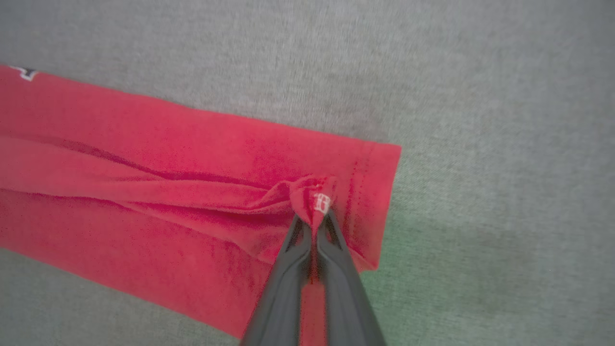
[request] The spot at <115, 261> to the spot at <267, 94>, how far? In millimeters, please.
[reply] 134 mm
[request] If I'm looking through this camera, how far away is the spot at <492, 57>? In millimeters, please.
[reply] 140 mm
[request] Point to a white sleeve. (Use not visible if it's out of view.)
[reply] not visible
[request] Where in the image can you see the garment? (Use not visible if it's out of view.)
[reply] <144, 144>
